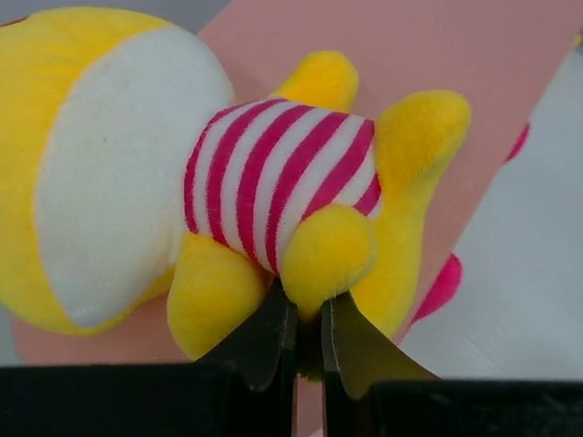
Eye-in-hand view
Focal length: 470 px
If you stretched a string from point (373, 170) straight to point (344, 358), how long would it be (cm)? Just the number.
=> 8.0
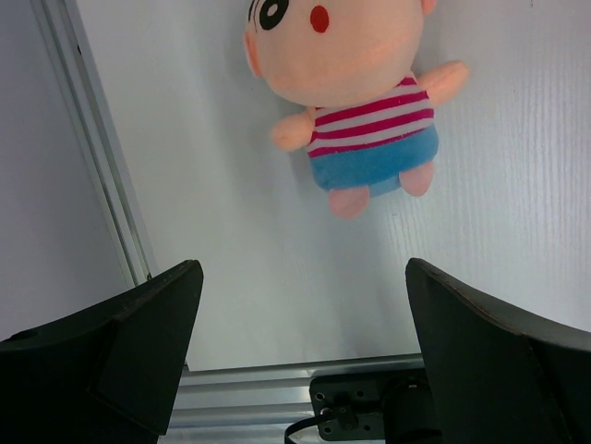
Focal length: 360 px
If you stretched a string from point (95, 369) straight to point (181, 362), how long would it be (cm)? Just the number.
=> 5.2
